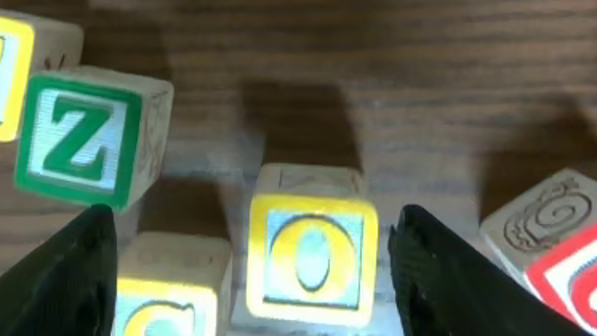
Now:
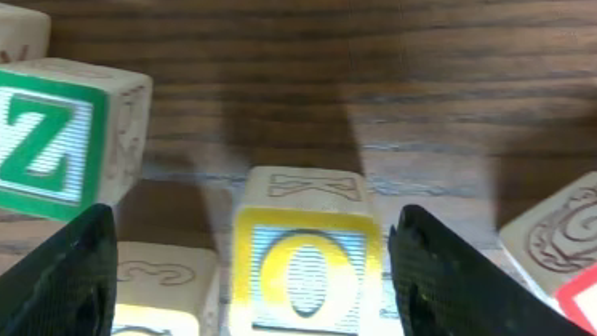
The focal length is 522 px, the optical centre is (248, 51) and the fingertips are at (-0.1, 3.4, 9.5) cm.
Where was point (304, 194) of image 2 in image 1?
[310, 185]
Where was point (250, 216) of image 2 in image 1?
[264, 202]
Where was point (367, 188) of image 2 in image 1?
[365, 182]
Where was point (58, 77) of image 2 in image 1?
[97, 81]
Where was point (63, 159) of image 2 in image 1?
[101, 152]
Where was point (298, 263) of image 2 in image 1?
[304, 244]
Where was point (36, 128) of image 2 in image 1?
[77, 125]
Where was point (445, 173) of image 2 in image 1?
[435, 171]
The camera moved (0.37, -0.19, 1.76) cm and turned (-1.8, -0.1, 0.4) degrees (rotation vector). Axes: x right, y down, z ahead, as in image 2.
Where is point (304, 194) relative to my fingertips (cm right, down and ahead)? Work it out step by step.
Match in image 1: (310, 185)
Lens distortion: small
Corrected for the turn = (310, 185) rotated by (1.8, 0.1, -0.4) degrees = (311, 167)
Parallax in y = 167 - 194 = -27 px
Pixels from centre = 167 - 51 = 116 px
Depth = (focal length × move down - pixels from centre × move ahead) / parallax = (522 × (-0.19) - 116 × 1.76) / (-27) = (-99.18 - 204.16) / (-27) = -303.34 / (-27) = 11.2 cm
Right of the camera = (x - centre x) × depth / focal length = (304 - 248) × 11.2 / 522 = 1.2 cm
Down from the camera = (y - centre y) × depth / focal length = (194 - 51) × 11.2 / 522 = 3.1 cm
From the fingertips = (right, down, depth) - fingertips = (1.2, 3.1, 11.2) - (-0.1, 3.4, 9.5) = (1.3, -0.3, 1.7) cm
Between the fingers? no
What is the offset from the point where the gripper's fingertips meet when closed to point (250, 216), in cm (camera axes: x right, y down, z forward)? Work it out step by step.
Match in image 1: (264, 202)
Lens distortion: small
Corrected for the turn = (264, 202) rotated by (1.8, 0.1, -0.4) degrees = (266, 184)
Parallax in y = 184 - 216 = -32 px
Pixels from centre = 184 - 51 = 133 px
Depth = (focal length × move down - pixels from centre × move ahead) / parallax = (522 × (-0.19) - 133 × 1.76) / (-32) = (-99.18 - 234.08) / (-32) = -333.26 / (-32) = 10.4 cm
Right of the camera = (x - centre x) × depth / focal length = (250 - 248) × 10.4 / 522 = 0.0 cm
Down from the camera = (y - centre y) × depth / focal length = (216 - 51) × 10.4 / 522 = 3.3 cm
From the fingertips = (right, down, depth) - fingertips = (0.0, 3.3, 10.4) - (-0.1, 3.4, 9.5) = (0.1, -0.1, 0.9) cm
Between the fingers? maybe
